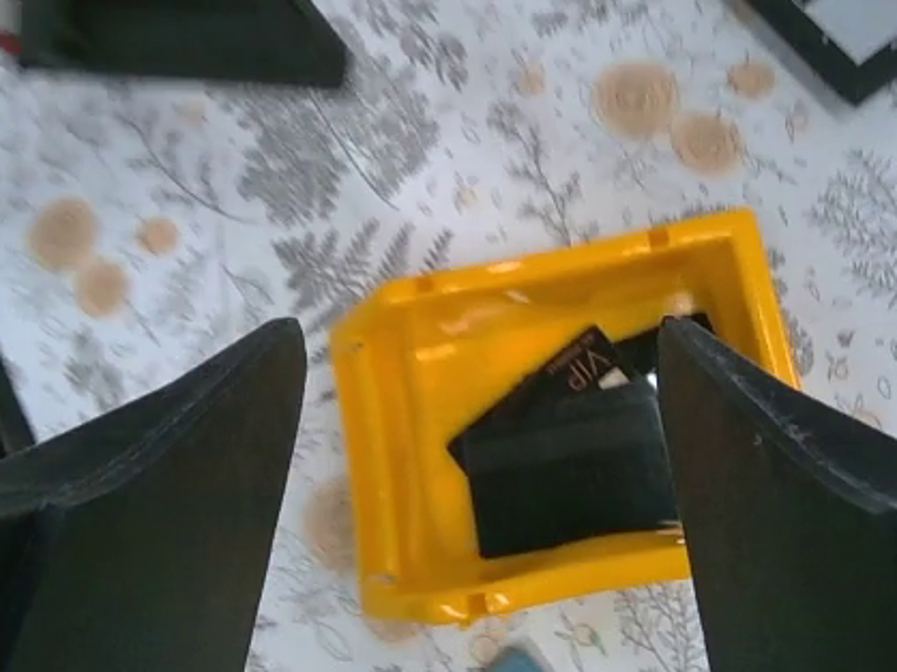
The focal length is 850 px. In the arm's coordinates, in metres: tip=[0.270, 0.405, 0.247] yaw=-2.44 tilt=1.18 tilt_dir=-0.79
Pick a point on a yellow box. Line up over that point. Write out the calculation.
Yellow box: pixel (434, 346)
Going straight down, the gripper lands at: (574, 431)
Offset right in the picture ~ -0.062 m
Offset up in the picture ~ 0.038 m
Picture right, in the arm's axes = (cos(yaw), sin(yaw)) = (cos(-2.44), sin(-2.44)) = (-0.764, -0.645)
Picture up, in the arm's axes = (-sin(yaw), cos(yaw)) = (0.645, -0.764)
Move = offset right * picture right + offset up * picture up = -0.062 * (-0.764, -0.645) + 0.038 * (0.645, -0.764) = (0.072, 0.011) m
Target = tip + move = (0.270, 0.405) + (0.072, 0.011) = (0.342, 0.416) m
Distance to move = sqrt(0.072**2 + 0.011**2) = 0.073 m
Lined up before moving (within 0.02 m)? 0.073 >= 0.02, so no
